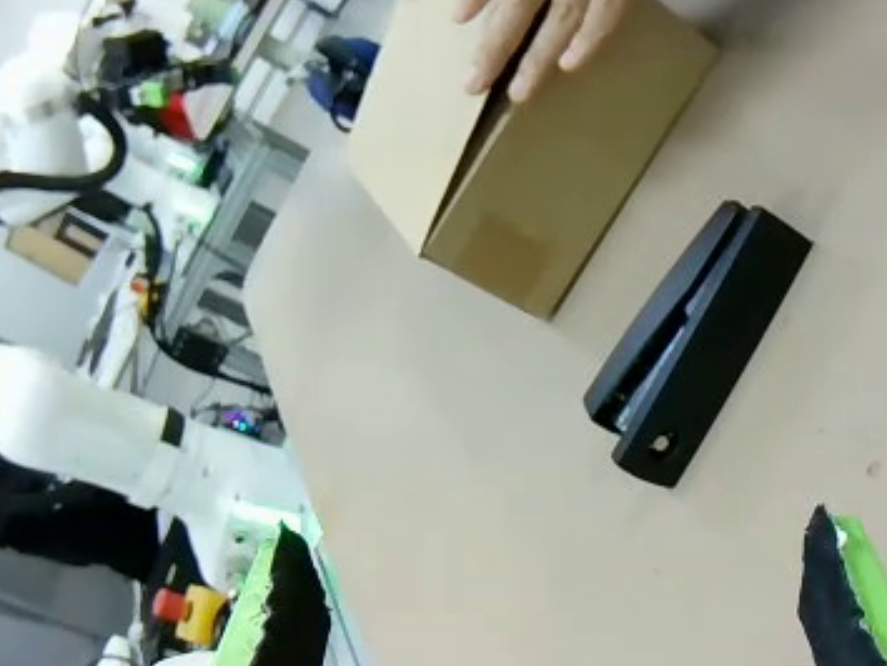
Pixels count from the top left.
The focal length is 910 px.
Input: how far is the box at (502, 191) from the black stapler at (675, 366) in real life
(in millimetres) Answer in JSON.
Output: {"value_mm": 157}
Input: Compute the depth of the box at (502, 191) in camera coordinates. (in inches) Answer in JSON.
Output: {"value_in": 18.7}
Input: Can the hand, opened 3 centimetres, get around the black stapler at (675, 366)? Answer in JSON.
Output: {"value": false}
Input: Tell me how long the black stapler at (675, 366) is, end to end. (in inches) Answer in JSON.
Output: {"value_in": 4.7}
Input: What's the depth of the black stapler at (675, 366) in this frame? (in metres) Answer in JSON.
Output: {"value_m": 0.362}
